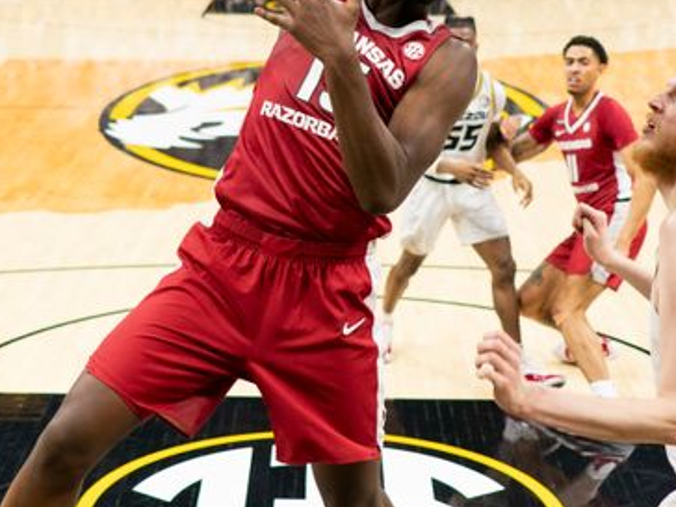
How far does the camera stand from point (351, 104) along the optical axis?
314cm

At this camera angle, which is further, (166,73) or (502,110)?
(166,73)

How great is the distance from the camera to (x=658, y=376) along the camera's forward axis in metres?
3.04

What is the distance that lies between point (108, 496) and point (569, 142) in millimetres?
2628

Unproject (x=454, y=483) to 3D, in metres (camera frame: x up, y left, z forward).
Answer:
(-0.89, -0.45, 5.70)

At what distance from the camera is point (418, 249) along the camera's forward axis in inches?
280

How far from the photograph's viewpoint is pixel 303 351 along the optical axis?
3695 millimetres

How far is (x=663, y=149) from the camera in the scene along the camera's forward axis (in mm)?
3324

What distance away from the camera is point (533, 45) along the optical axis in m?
16.4

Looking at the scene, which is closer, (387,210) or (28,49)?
(387,210)

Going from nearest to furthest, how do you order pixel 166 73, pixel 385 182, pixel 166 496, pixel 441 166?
pixel 385 182 < pixel 166 496 < pixel 441 166 < pixel 166 73

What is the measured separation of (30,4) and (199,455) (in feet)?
49.5

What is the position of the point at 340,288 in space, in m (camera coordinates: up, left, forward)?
(-0.09, -0.01, 3.73)

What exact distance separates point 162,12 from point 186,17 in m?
0.69

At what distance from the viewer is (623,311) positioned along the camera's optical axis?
791cm

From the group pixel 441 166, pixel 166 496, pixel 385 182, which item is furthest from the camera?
pixel 441 166

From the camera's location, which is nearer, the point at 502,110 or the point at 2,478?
the point at 2,478

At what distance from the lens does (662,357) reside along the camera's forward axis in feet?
9.95

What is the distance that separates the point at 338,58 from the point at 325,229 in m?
0.70

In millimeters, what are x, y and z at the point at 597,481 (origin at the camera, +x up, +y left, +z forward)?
(-885, -1003, 5767)

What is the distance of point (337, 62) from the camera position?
3099 mm

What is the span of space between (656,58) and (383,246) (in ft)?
25.3

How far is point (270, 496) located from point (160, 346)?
2.03 metres
